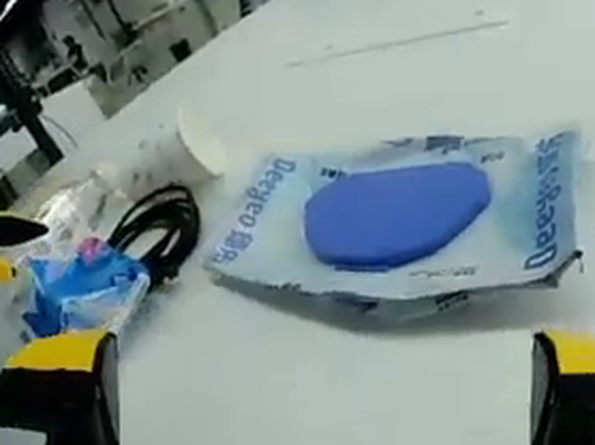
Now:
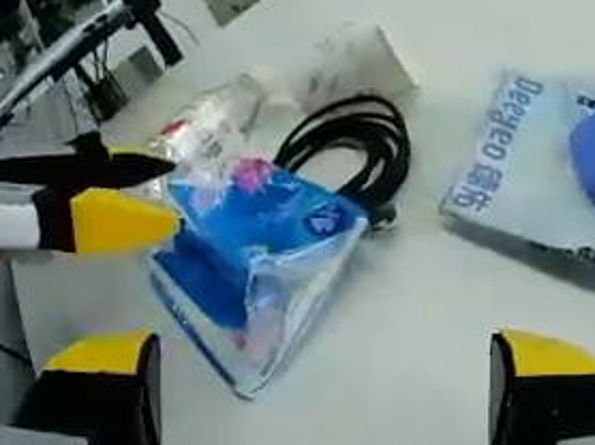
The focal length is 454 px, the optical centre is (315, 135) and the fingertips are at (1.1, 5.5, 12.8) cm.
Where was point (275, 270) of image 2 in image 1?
[78, 309]
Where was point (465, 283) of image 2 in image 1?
[219, 319]
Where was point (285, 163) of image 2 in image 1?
[117, 242]
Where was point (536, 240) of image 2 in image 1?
[264, 283]
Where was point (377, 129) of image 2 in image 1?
[179, 211]
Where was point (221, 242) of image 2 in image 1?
[53, 297]
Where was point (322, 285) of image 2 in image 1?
[117, 327]
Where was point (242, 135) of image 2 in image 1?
[90, 224]
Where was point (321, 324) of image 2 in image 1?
[121, 358]
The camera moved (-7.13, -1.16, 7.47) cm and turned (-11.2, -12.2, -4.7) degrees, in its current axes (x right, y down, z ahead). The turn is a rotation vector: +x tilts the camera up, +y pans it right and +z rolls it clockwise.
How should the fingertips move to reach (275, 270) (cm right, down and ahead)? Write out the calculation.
Match in image 1: (78, 309)
Lens distortion: too large to triangulate
Estimated depth ≈ 17.7 cm
Right of the camera ≈ -1.7 cm
Down from the camera ≈ 5.5 cm
From the fingertips = (right, down, depth) - fingertips = (-1.7, 5.5, 17.7) - (1.1, 5.5, 12.8) = (-2.8, 0.0, 4.9) cm
Between the fingers? no
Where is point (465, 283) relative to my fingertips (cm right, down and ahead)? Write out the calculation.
Match in image 1: (219, 319)
Lens distortion: too large to triangulate
Estimated depth ≈ 17.8 cm
Right of the camera ≈ 6.4 cm
Down from the camera ≈ 6.3 cm
From the fingertips = (right, down, depth) - fingertips = (6.4, 6.3, 17.8) - (1.1, 5.5, 12.8) = (5.3, 0.8, 5.0) cm
Between the fingers? no
